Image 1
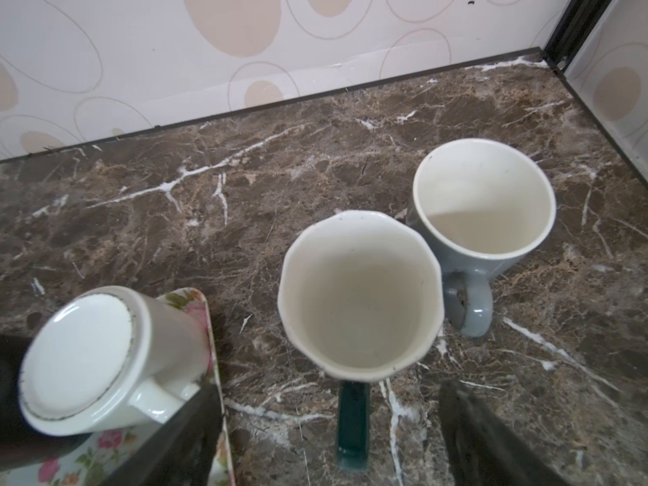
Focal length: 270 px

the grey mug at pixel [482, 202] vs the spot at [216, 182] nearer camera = grey mug at pixel [482, 202]
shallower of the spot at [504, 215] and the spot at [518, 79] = spot at [504, 215]
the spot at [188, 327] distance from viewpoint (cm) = 21.5
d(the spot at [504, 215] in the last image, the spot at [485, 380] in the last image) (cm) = 12.0
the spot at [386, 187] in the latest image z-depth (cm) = 29.5
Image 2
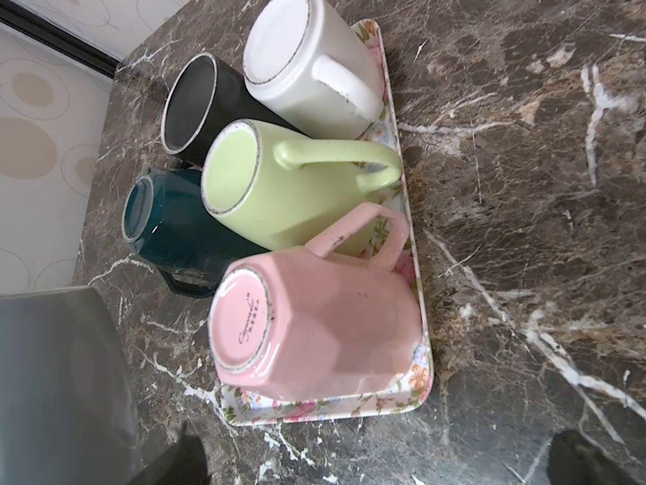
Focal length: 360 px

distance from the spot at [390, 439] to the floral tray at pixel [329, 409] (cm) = 4.8
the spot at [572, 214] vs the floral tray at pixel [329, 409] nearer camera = spot at [572, 214]
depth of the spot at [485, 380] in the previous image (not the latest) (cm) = 21.0
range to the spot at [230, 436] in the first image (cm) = 21.6
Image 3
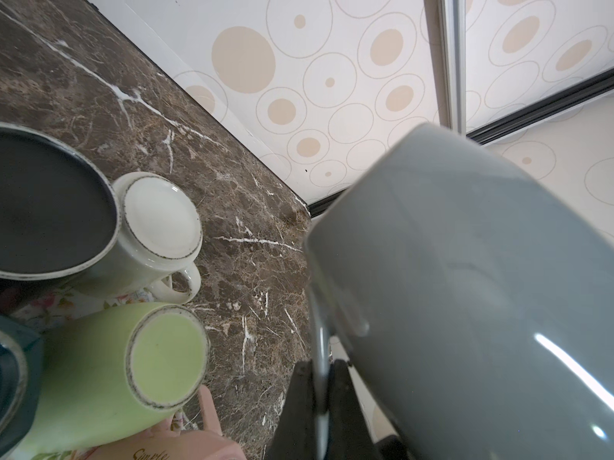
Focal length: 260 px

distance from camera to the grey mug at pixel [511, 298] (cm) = 5.7
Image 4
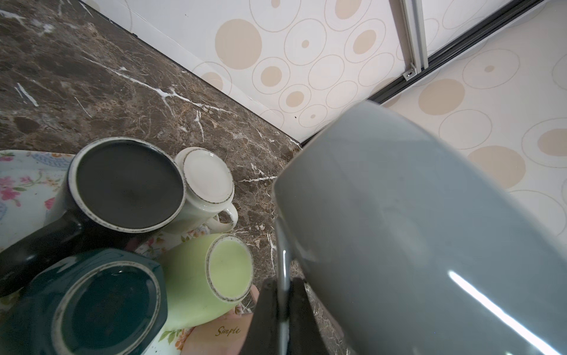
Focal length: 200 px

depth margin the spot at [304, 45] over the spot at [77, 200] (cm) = 35.4
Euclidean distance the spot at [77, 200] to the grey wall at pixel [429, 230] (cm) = 18.7
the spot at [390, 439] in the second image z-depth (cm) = 23.4
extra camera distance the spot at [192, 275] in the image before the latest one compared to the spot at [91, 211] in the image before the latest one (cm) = 8.4
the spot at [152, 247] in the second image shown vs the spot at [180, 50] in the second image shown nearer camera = spot at [152, 247] in the second image shown
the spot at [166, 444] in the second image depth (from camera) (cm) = 41.3
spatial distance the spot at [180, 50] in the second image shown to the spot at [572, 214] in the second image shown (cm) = 61.5
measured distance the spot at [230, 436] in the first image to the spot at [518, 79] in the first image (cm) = 47.9
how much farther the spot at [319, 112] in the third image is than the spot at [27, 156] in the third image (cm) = 40.5
